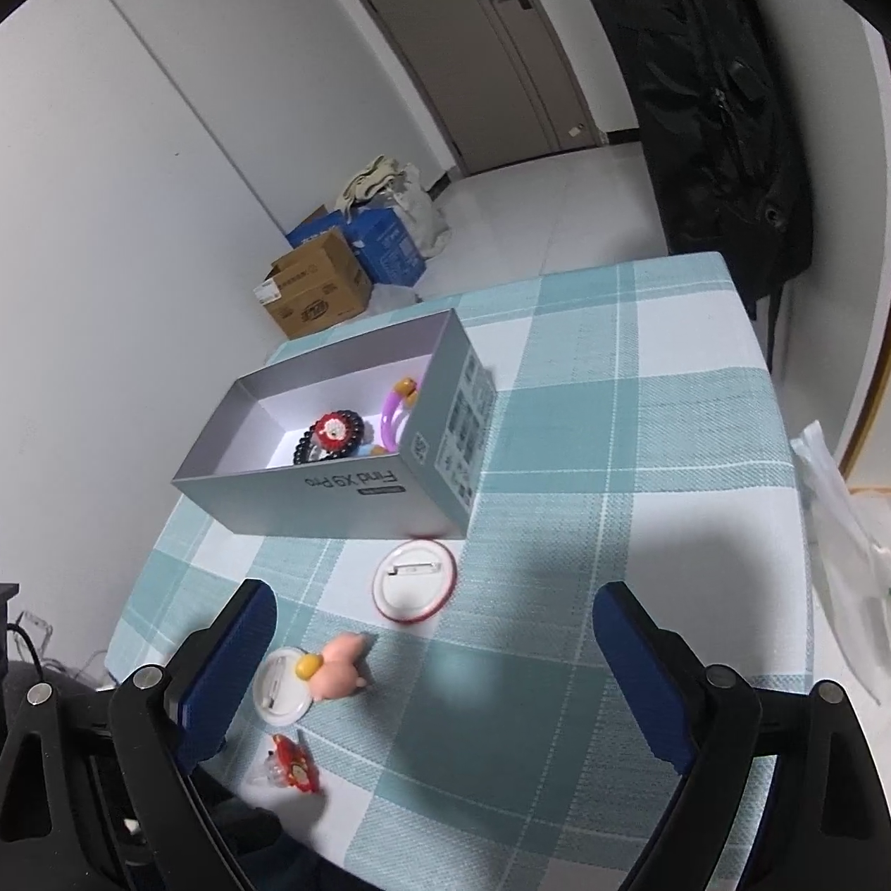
If the wrist camera were aimed at the red-rimmed pin badge seen at (416,582), which way should it pan to aim at the white badge seen at (282,685), left or right? -> Left
Asked to hand over the right-hand one of the two as seen in the picture, which would you give, the white badge seen at (282,685) or the red-rimmed pin badge seen at (416,582)? -> The red-rimmed pin badge
When carrying the silver phone box seen at (348,494) past obstacles, does the arm need less clearance than with the red-rimmed pin badge seen at (416,582)? -> No
If you could just squeeze the silver phone box seen at (348,494) through an opening, would the red-rimmed pin badge seen at (416,582) make it through that same opening? -> Yes
After a quarter turn clockwise of the image, which of the red-rimmed pin badge seen at (416,582) or the red charm lies closer to the right edge? -> The red-rimmed pin badge
